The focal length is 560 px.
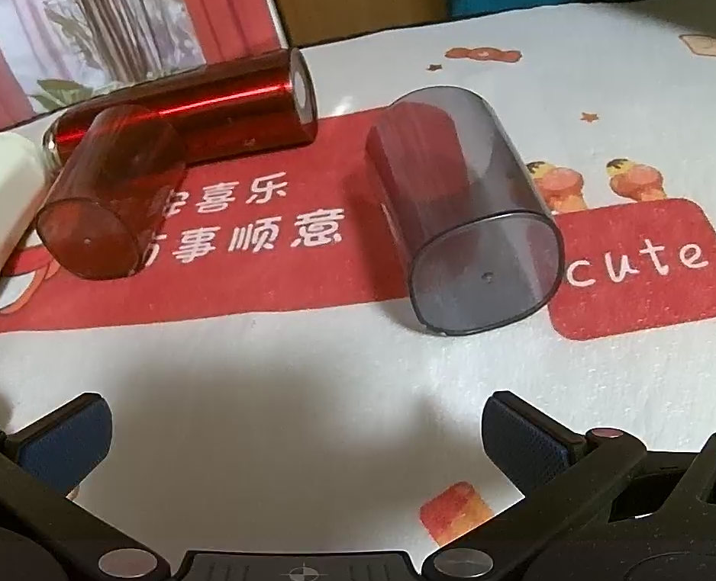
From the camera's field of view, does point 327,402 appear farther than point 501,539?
Yes

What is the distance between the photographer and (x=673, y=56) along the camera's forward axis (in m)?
0.353

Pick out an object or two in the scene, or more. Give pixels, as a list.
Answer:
- clear grey cup (466,218)

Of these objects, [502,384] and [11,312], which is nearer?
[502,384]

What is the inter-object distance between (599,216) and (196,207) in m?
0.234

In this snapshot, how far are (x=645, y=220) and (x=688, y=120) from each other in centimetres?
10.6

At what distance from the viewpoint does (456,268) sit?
7.88 inches

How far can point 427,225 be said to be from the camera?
0.198 meters

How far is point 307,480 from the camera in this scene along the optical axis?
200mm

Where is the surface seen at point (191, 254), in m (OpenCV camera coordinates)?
(-0.092, -0.020, 0.309)

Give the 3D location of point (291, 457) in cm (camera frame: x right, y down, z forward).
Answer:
(-2.4, 6.3, 20.9)

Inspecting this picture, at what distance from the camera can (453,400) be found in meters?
0.211

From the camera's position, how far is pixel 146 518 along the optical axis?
199 millimetres

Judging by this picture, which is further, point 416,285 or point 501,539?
point 416,285

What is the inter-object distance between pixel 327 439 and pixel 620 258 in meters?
0.149

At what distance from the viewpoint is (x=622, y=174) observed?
275 mm

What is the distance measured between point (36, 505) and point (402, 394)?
6.53 inches

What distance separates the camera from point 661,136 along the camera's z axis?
291 mm
